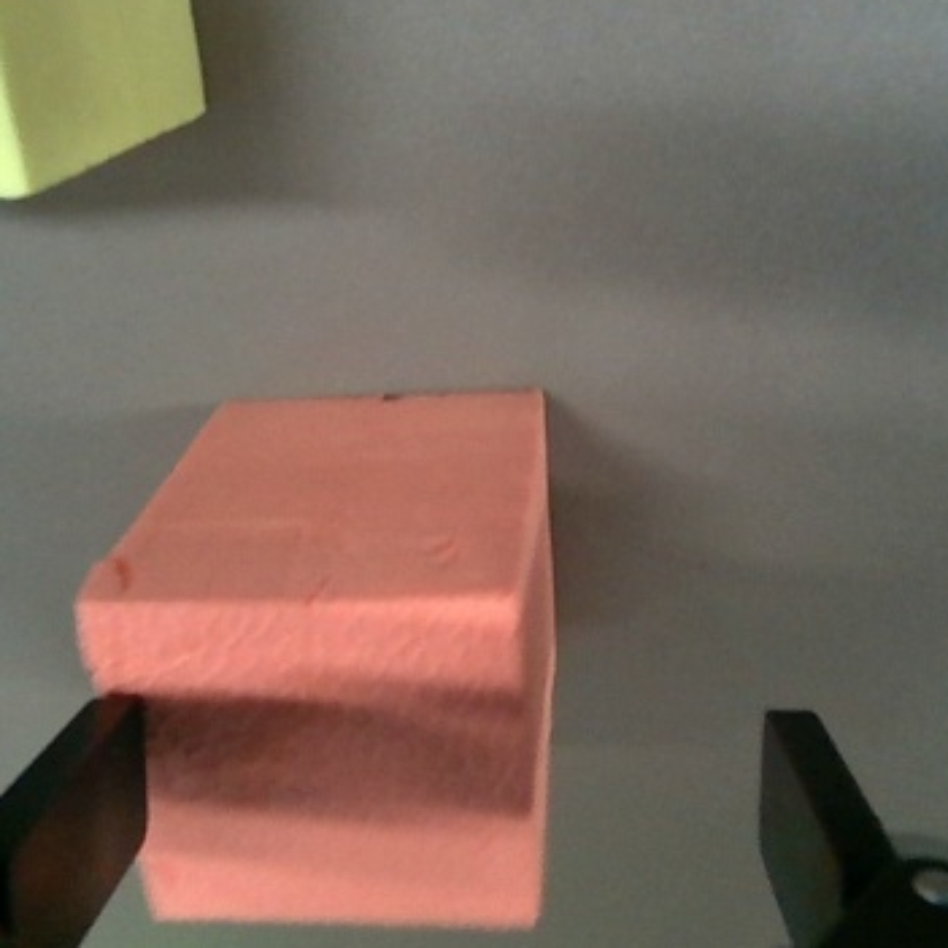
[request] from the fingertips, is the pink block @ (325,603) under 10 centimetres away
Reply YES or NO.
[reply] YES.
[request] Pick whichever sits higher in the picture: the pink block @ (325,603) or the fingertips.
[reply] The pink block @ (325,603).
